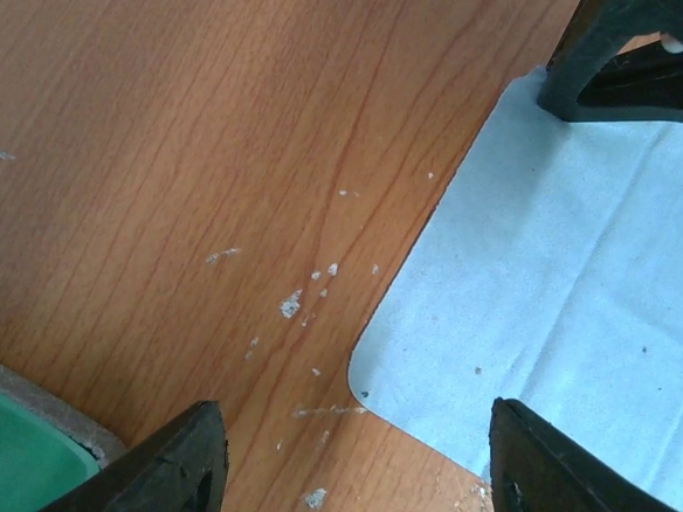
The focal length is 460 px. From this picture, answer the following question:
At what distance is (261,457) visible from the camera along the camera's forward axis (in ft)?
0.432

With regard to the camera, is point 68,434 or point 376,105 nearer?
point 68,434

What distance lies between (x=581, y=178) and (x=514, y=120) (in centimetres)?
2.9

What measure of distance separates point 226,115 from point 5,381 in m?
0.096

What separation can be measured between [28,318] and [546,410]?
0.515ft

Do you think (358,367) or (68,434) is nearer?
(68,434)

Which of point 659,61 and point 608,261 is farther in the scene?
point 608,261

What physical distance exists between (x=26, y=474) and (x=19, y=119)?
0.103 m

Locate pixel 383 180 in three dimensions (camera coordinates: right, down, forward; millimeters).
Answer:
(13, -24, 145)

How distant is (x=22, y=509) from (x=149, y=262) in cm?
7.4

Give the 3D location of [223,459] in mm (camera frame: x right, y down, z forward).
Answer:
(-24, 42, 95)

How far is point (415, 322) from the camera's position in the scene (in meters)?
0.140

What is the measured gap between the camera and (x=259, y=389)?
134 millimetres

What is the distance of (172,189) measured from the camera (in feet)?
0.461

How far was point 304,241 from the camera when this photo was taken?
141mm

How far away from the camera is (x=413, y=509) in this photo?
132mm

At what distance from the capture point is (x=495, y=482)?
0.303ft

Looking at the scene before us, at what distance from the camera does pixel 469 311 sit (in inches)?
5.56

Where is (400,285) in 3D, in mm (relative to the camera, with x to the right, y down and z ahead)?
(18, 9, 141)

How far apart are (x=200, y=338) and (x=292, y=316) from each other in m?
0.028

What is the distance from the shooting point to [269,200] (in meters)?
0.142
